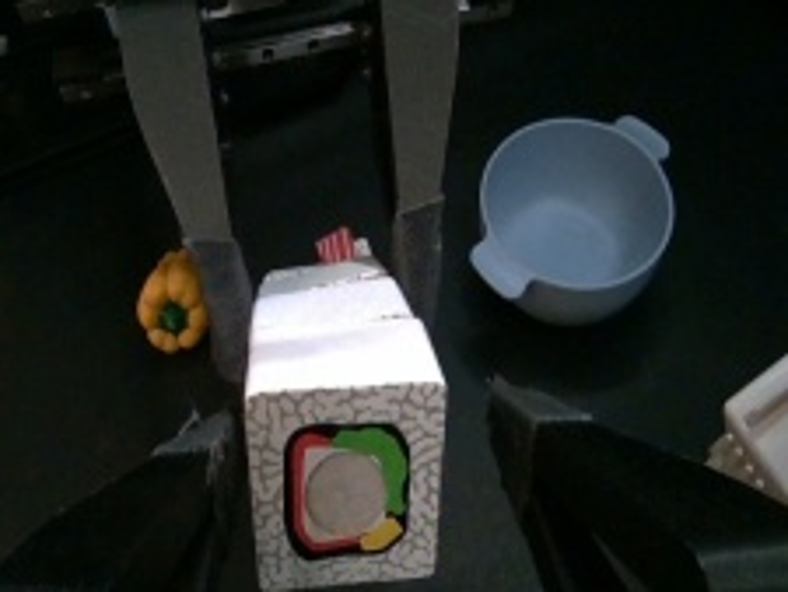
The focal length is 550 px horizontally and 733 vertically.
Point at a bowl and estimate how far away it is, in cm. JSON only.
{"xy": [579, 215], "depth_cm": 38.4}
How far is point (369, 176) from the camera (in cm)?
45.5
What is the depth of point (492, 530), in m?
0.31
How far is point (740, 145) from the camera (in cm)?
40.9
